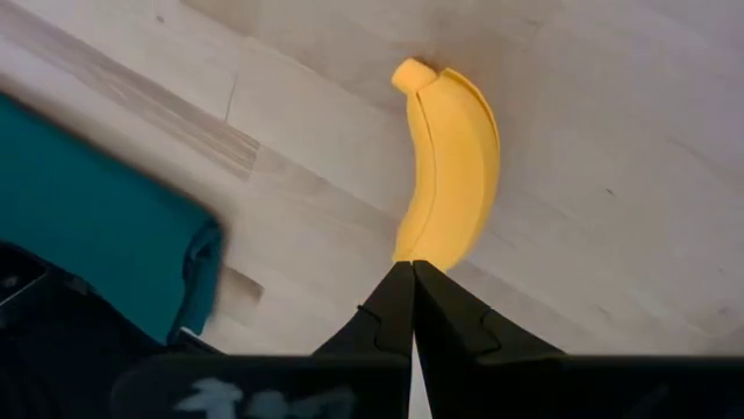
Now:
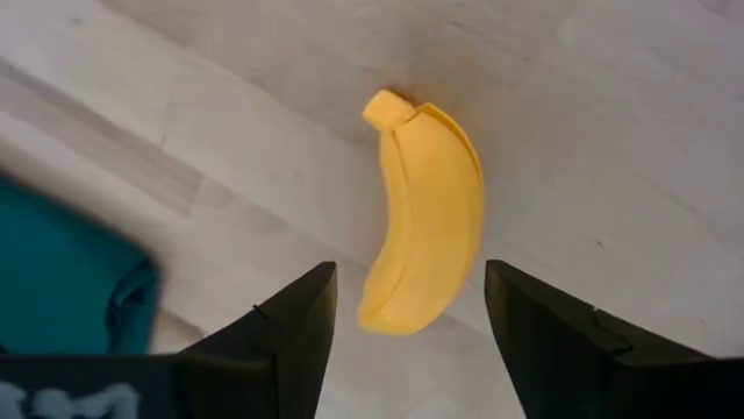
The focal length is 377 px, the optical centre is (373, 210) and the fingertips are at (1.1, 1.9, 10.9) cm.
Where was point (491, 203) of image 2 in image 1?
[509, 157]
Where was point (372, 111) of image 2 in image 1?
[399, 76]
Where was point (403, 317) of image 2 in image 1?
[432, 254]
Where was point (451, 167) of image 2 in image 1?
[468, 121]
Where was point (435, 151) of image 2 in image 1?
[454, 109]
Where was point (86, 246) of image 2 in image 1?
[166, 207]
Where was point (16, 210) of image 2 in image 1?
[111, 178]
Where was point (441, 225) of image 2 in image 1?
[460, 173]
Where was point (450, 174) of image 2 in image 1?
[467, 127]
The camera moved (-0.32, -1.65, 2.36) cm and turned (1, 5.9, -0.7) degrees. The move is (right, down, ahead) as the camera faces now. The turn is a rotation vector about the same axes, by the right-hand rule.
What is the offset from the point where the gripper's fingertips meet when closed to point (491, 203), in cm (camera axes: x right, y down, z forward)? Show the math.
Match in image 1: (509, 157)
Lens distortion: small
Without the rotation = (509, 157) rotated by (-1, -5.9, 0.7) degrees = (467, 167)
Parallax in y = 167 - 203 = -36 px
Pixels from centre = 167 - 210 = -43 px
Depth = (focal length * move down - pixels from centre * move ahead) / parallax = (377 * (-1.65) - (-43) * 2.36) / (-36) = (-622.05 - (-101.48)) / (-36) = -520.57 / (-36) = 14.5 cm
Right of the camera = (x - centre x) * depth / focal length = (491 - 373) * 14.5 / 377 = 4.5 cm
Down from the camera = (y - centre y) * depth / focal length = (203 - 210) * 14.5 / 377 = -0.3 cm
From the fingertips = (right, down, depth) - fingertips = (4.5, -0.3, 14.5) - (1.1, 1.9, 10.9) = (3.4, -2.2, 3.6) cm
Between the fingers? no
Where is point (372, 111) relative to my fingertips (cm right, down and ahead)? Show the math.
Match in image 1: (399, 76)
Lens distortion: small
Without the rotation = (399, 76) rotated by (-1, -5.9, 0.7) degrees = (362, 84)
Parallax in y = 84 - 111 = -27 px
Pixels from centre = 84 - 210 = -126 px
Depth = (focal length * move down - pixels from centre * move ahead) / parallax = (377 * (-1.65) - (-126) * 2.36) / (-27) = (-622.05 - (-297.36)) / (-27) = -324.69 / (-27) = 12.0 cm
Right of the camera = (x - centre x) * depth / focal length = (372 - 373) * 12.0 / 377 = 0.0 cm
Down from the camera = (y - centre y) * depth / focal length = (111 - 210) * 12.0 / 377 = -3.2 cm
From the fingertips = (right, down, depth) - fingertips = (0.0, -3.2, 12.0) - (1.1, 1.9, 10.9) = (-1.1, -5.1, 1.1) cm
Between the fingers? no
